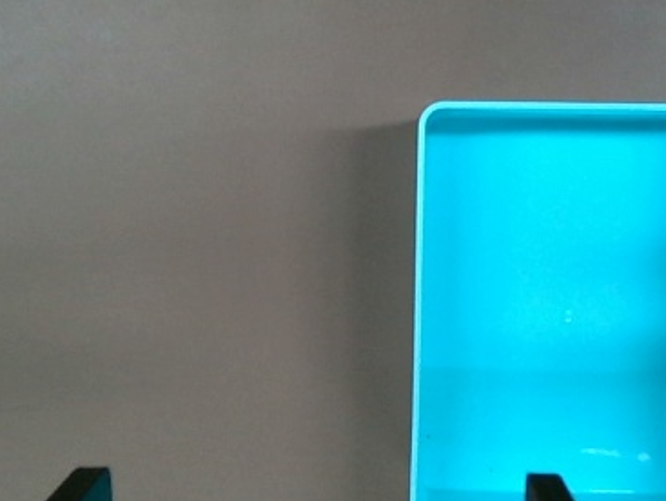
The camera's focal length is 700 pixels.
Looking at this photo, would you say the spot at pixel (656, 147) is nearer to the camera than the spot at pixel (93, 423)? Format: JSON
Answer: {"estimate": true}
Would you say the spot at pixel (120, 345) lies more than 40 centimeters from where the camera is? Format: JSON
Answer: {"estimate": true}
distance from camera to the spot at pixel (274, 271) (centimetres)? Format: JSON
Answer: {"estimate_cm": 54.1}
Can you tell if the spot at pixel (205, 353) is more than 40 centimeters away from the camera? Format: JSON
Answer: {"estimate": true}
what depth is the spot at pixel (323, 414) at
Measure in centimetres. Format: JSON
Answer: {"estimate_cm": 56.2}
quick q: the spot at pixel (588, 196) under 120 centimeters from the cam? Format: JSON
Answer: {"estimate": true}
